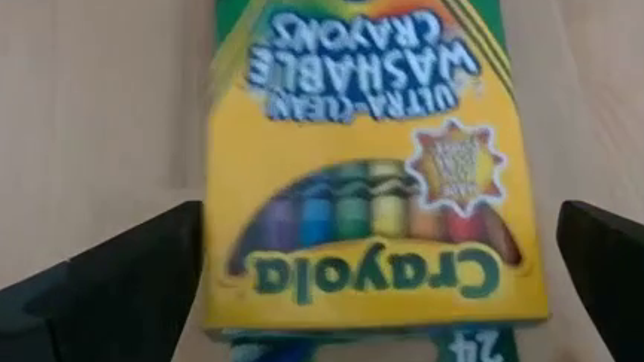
Estimate depth: the crayon box @ (371, 215). In cm, please. Spell it out. Answer: Ten centimetres.
